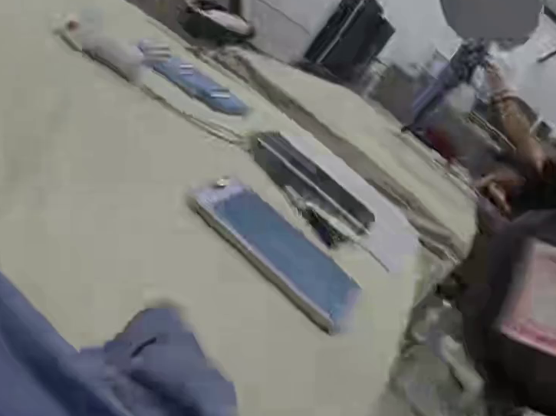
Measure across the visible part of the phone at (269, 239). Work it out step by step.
Actual span ≈ 14.9 cm
Opposite edges: (212, 186), (349, 314)
Apparent span = √((349 - 212)² + (314 - 186)²) = 187 px
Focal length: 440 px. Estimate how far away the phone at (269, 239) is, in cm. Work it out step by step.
Depth = focal length × actual span / apparent span = 440 × 14.9 / 187 = 35.1 cm
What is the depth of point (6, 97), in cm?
31.3
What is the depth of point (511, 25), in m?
2.53
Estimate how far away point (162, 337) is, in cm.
22.0
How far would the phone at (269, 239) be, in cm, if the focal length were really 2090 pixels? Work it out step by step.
Depth = focal length × actual span / apparent span = 2090 × 14.9 / 187 = 166.5 cm
